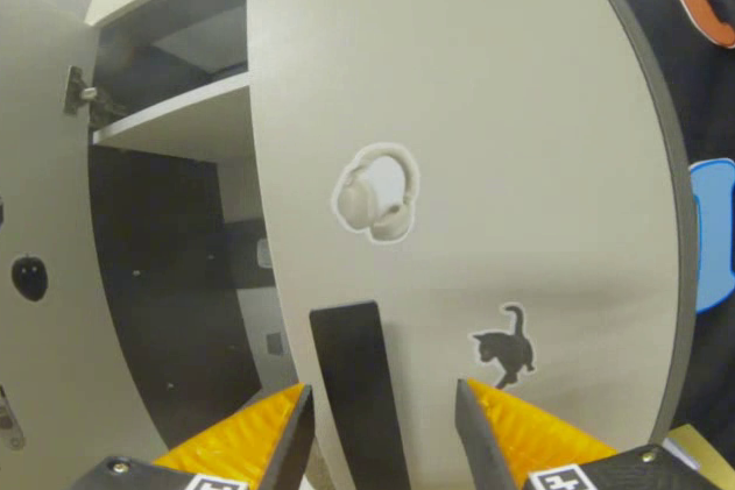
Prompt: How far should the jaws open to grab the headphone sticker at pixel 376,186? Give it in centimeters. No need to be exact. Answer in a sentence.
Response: Measured across, the headphone sticker at pixel 376,186 comes to 4 centimeters.

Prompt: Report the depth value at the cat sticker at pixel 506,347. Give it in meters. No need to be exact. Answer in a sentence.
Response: The z-distance from the camera to the cat sticker at pixel 506,347 is 0.20 meters.

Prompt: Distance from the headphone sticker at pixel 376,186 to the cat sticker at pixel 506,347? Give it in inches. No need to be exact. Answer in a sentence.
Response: The distance from the cat sticker at pixel 506,347 to the headphone sticker at pixel 376,186 is 5 inches.

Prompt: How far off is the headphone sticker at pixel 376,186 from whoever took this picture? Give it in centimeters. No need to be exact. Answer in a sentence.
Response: The headphone sticker at pixel 376,186 appears at a camera distance of 20 centimeters.

